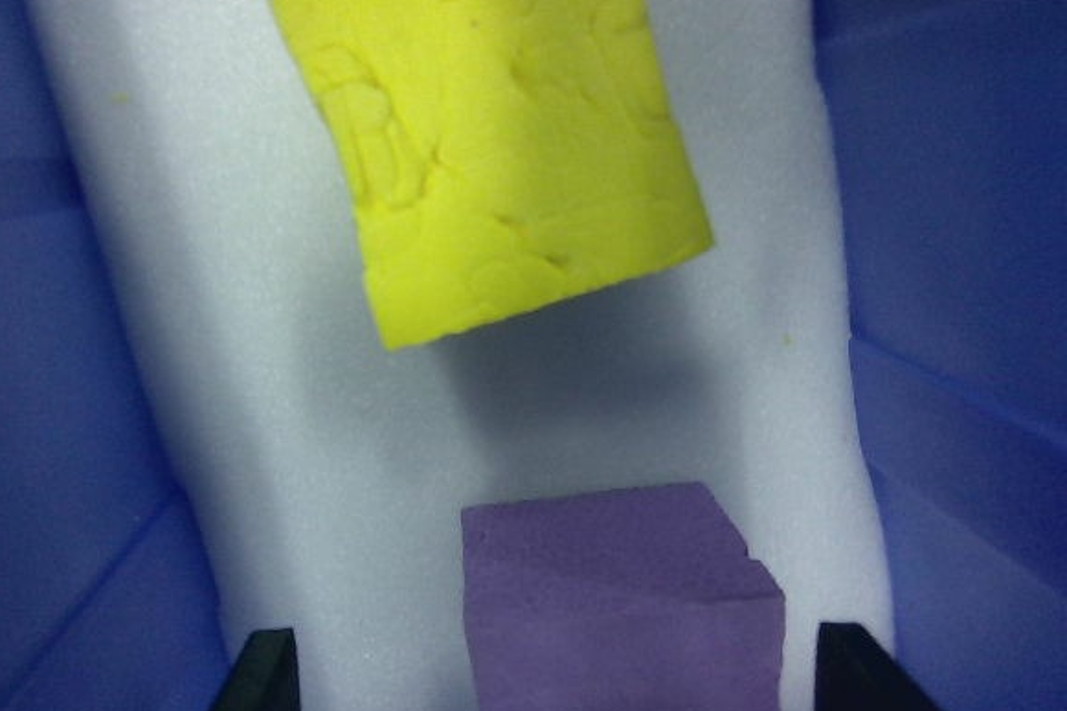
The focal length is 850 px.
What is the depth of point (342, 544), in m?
0.220
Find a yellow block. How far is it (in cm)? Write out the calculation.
Position in the image: (482, 68)
Edge pixels: (345, 169), (660, 68)
Span in the image = sqrt((660 - 345)**2 + (169 - 68)**2) = 331 px
Real span ~ 5.6 cm
Distance from the camera = focal length * real span / span in the image = 850 * 5.6 / 331 = 14.4 cm
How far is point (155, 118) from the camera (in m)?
0.198
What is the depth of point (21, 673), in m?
0.143
